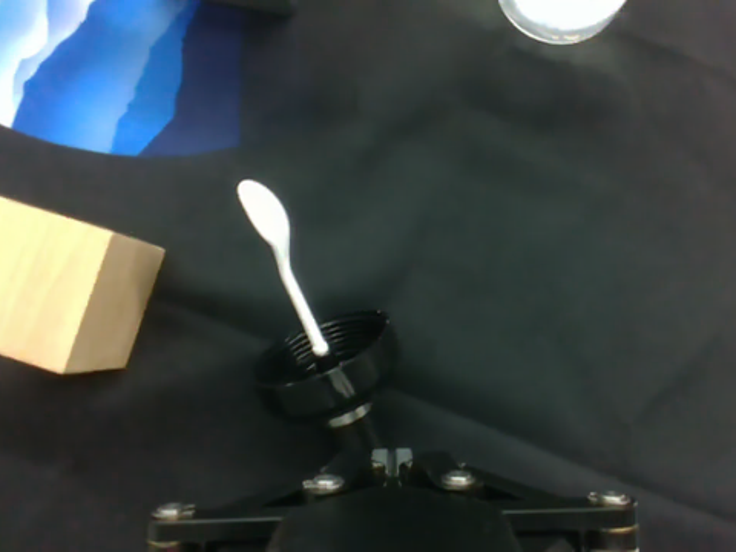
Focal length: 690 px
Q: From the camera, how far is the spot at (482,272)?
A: 33.9cm
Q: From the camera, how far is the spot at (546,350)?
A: 33.4cm
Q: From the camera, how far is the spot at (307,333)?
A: 30.1cm
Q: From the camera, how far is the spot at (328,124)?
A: 34.8cm
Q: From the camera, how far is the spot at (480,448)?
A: 33.2cm
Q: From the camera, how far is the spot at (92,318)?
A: 29.5cm
